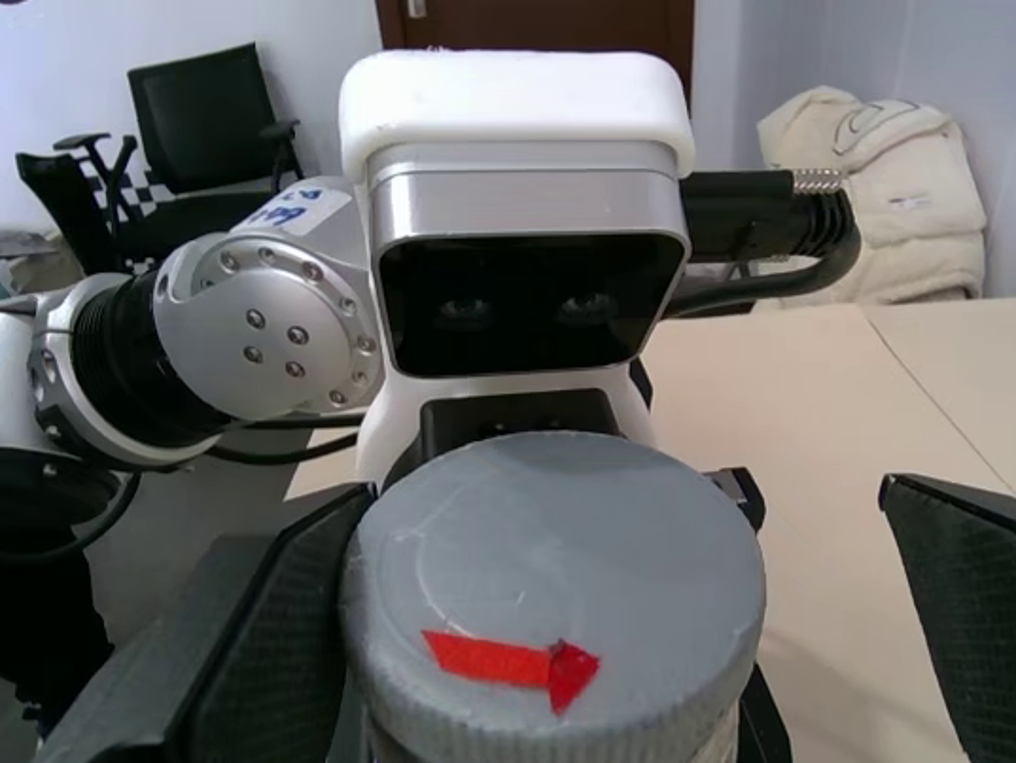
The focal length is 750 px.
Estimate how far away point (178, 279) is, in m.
0.201
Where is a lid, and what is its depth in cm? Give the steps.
Pixel: (591, 542)
Edges: (343, 610), (763, 610)
Apparent span = 763 − 343 = 420 px
Real span ≈ 4.1 cm
Depth = focal length × real span / apparent span = 750 × 4.1 / 420 = 7.3 cm
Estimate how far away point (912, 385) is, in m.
0.486
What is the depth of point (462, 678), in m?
0.066
